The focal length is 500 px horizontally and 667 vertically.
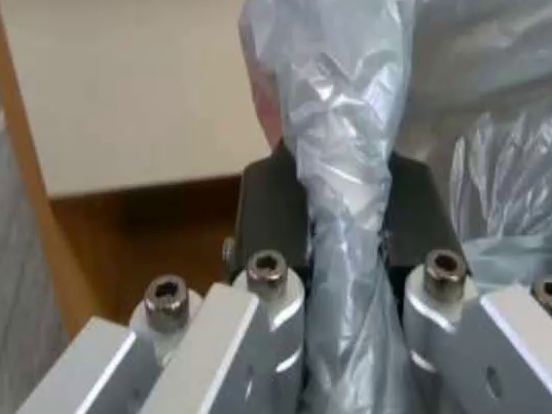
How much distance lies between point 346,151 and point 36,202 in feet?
0.941

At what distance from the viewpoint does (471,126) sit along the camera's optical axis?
0.142 m

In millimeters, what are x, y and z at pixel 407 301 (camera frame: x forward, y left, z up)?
(94, -24, -13)

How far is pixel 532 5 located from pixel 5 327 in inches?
25.46

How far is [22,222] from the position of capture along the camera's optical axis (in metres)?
0.720

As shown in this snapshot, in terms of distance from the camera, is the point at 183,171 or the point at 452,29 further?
the point at 183,171

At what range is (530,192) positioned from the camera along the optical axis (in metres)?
0.142

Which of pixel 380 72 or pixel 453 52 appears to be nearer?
pixel 380 72

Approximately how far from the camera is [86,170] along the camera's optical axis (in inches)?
12.78

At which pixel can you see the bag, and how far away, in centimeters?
[456, 31], 12.4 centimeters

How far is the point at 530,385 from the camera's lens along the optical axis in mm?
70

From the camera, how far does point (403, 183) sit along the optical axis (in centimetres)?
11.7

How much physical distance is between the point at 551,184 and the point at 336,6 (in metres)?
0.077

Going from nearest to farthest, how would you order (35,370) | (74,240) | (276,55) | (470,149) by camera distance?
1. (276,55)
2. (470,149)
3. (74,240)
4. (35,370)

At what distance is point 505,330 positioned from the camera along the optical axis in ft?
0.249

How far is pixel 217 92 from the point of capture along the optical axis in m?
0.308

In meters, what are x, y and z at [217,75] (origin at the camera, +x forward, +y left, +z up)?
(0.302, 0.036, 0.060)

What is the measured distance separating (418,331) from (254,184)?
44 mm
